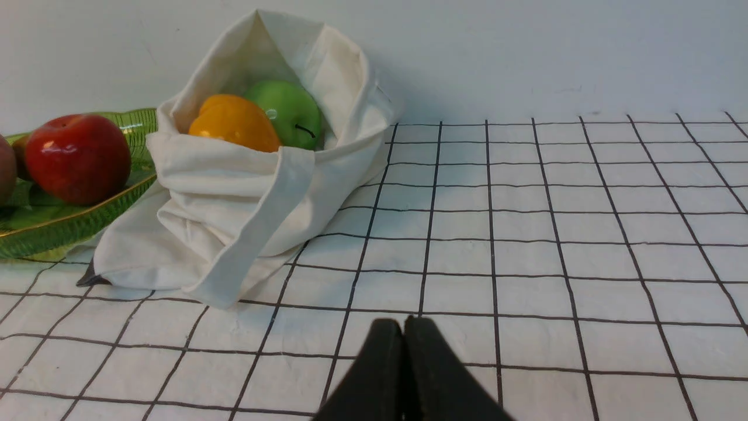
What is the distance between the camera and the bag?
Depth: 377 millimeters.
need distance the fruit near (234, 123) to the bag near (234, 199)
The distance is about 60 millimeters.
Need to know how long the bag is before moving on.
around 250 millimeters
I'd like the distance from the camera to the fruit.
It's roughly 395 millimeters from the lens.
